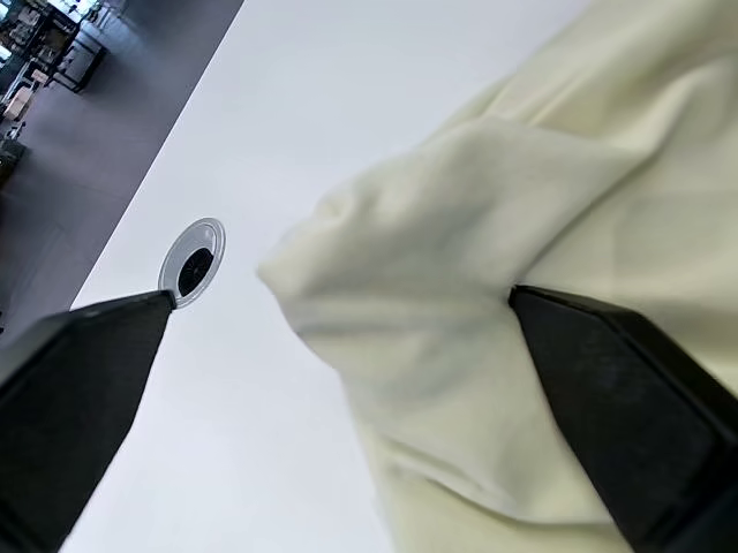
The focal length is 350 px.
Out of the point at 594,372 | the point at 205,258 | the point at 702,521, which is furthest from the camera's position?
the point at 205,258

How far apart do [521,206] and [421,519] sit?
0.300 feet

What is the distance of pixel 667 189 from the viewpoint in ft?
0.314

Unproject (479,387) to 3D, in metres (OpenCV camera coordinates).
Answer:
(0.026, 0.022, 0.083)

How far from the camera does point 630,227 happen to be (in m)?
0.095

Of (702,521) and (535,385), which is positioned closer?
(702,521)

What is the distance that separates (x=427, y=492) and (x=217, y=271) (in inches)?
7.19

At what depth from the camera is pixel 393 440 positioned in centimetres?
10.7

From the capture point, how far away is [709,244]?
9.1 cm

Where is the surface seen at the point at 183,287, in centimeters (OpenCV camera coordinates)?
(-12.6, -0.4, 23.8)

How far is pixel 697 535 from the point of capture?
0.046 meters

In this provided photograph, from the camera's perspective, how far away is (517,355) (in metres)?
0.084

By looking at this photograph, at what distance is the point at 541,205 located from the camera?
0.092m

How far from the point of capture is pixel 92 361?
6.6 cm

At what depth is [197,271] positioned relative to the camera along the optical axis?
0.777ft

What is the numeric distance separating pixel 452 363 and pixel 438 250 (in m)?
0.030

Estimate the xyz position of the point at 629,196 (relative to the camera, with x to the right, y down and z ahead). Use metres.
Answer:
(0.071, -0.027, 0.096)

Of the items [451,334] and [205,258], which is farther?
[205,258]

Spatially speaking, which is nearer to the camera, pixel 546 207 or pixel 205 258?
pixel 546 207

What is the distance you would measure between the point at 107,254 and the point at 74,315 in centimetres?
33.2

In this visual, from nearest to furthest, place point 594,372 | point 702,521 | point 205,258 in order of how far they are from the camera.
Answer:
point 702,521, point 594,372, point 205,258

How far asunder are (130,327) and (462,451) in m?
0.083

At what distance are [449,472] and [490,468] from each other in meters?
0.013
